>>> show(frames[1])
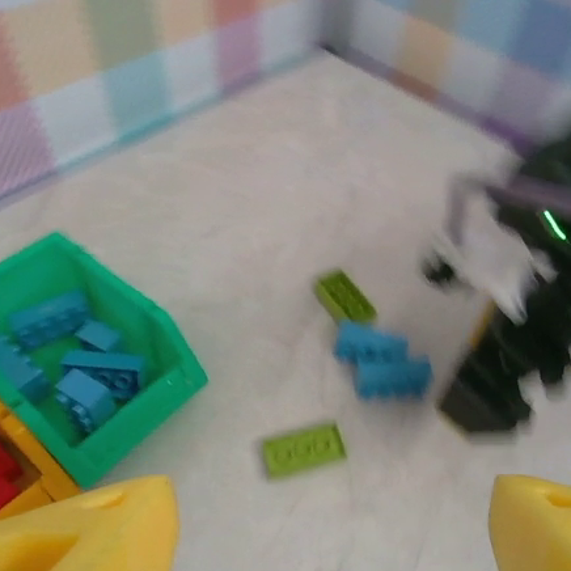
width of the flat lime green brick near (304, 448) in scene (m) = 0.033
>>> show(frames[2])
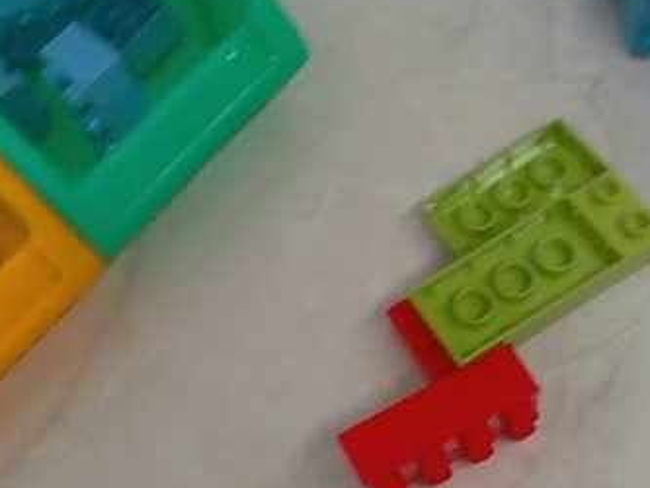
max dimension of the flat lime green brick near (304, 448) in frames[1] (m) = 0.065
